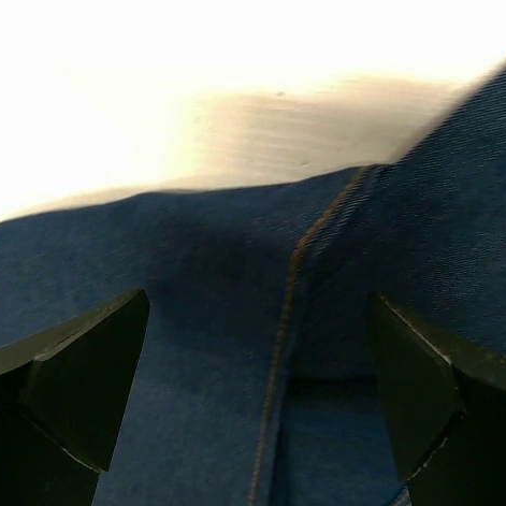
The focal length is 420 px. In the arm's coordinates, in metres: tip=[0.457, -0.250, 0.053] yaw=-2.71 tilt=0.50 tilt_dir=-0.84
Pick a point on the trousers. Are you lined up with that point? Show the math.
Trousers: pixel (488, 231)
Where the gripper would land: (262, 277)
Gap right in the picture ~ 0.084 m
Gap up in the picture ~ 0.019 m
Picture right, in the arm's axes = (cos(yaw), sin(yaw)) = (cos(-2.71), sin(-2.71)) = (-0.908, -0.418)
Picture up, in the arm's axes = (-sin(yaw), cos(yaw)) = (0.418, -0.908)
Move = gap right * picture right + gap up * picture up = 0.084 * (-0.908, -0.418) + 0.019 * (0.418, -0.908) = (-0.068, -0.052) m
New position = tip + move = (0.457, -0.250) + (-0.068, -0.052) = (0.389, -0.302) m
Distance to move = sqrt((-0.068)**2 + (-0.052)**2) = 0.086 m
Lined up (within 0.02 m)? 0.086 >= 0.02, so no
